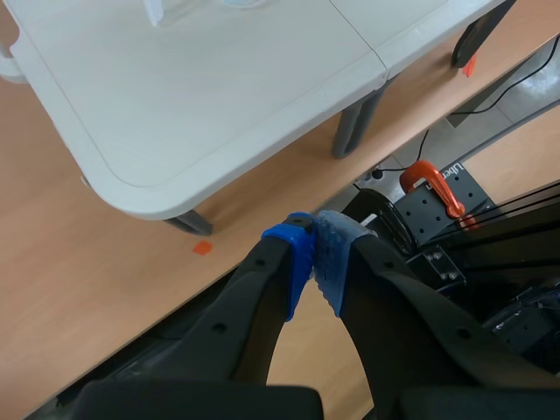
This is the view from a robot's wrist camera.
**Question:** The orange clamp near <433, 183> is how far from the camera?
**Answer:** It's roughly 18.9 inches from the lens.

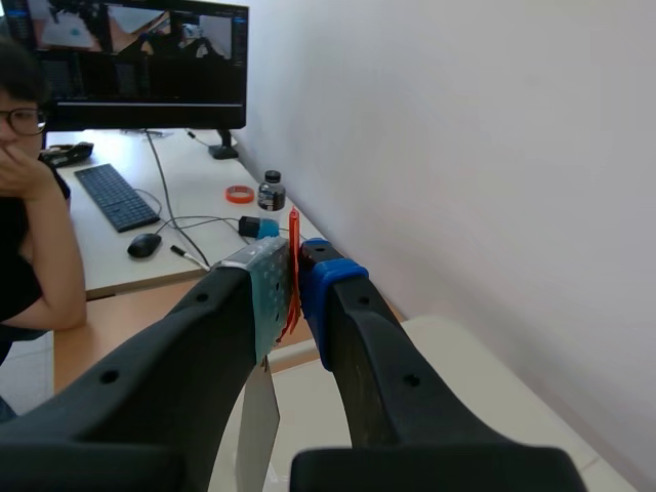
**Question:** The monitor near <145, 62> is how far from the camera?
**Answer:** It's roughly 45.2 inches from the lens.

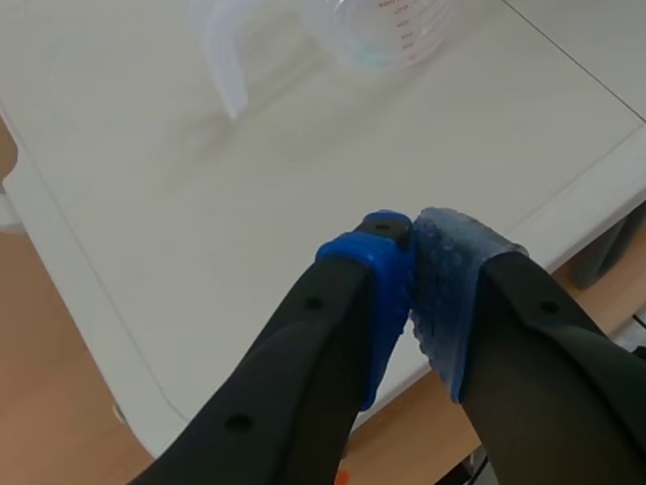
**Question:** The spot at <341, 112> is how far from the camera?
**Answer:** It's roughly 12.5 inches from the lens.

